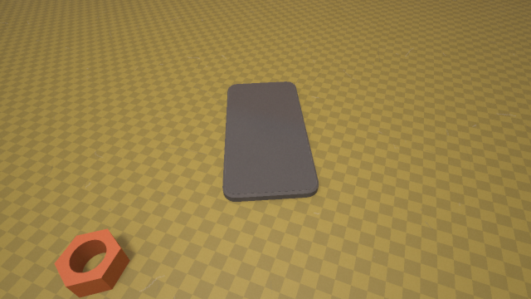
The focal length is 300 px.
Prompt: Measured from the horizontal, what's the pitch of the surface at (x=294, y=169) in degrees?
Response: 0 degrees

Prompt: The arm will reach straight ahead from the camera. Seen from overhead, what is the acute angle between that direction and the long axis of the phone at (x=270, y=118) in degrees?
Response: 2 degrees

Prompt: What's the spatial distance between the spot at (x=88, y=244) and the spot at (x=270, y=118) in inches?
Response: 6.8 inches

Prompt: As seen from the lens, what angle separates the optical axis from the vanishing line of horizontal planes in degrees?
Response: 45 degrees

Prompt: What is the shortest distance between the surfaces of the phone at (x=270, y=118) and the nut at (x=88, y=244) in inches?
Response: 2.9 inches

